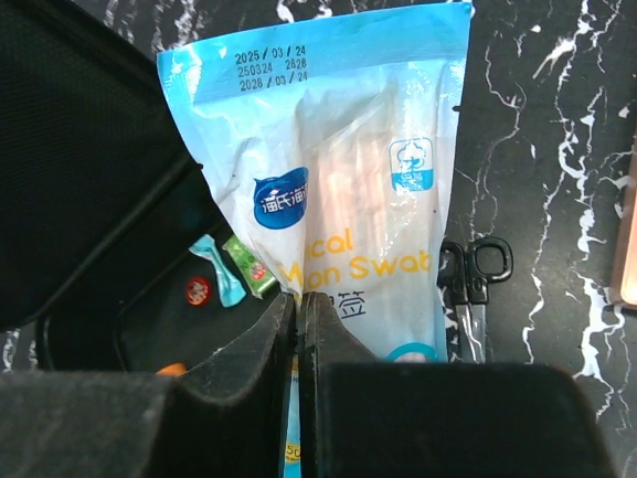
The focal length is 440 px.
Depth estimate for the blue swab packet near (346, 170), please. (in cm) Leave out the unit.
13.5
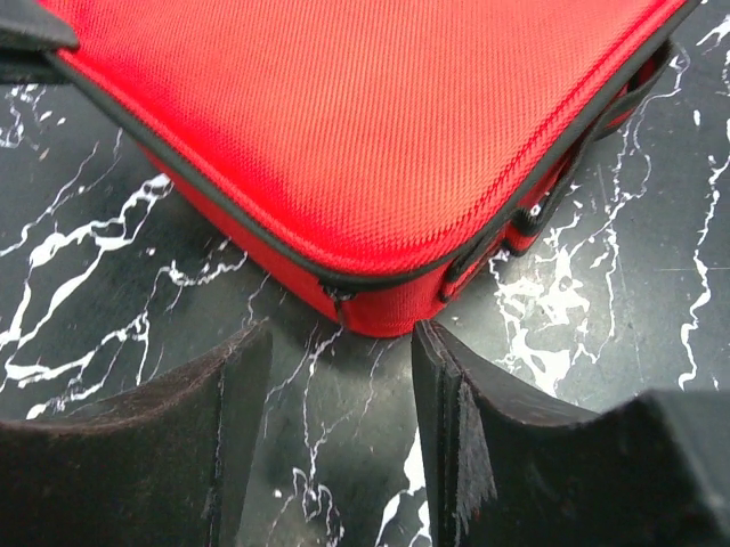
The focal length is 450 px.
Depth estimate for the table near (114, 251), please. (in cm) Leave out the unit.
23.4
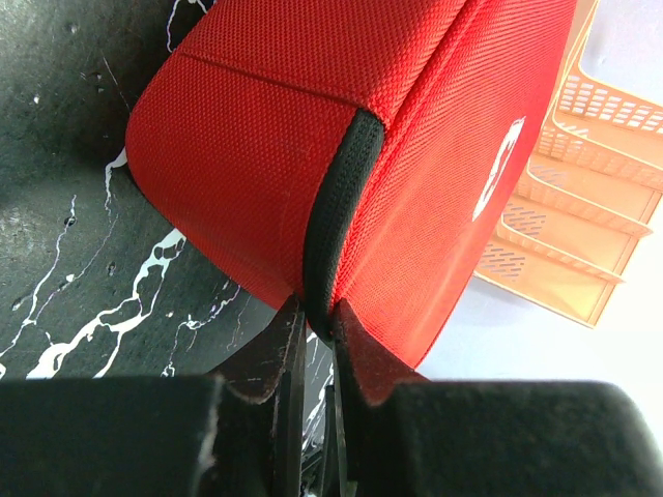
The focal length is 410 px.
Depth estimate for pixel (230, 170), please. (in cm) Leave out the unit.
11.5
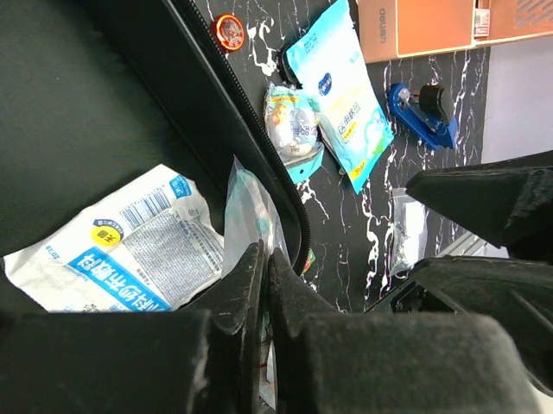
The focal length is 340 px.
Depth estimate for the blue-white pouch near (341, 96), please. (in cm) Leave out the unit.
32.8
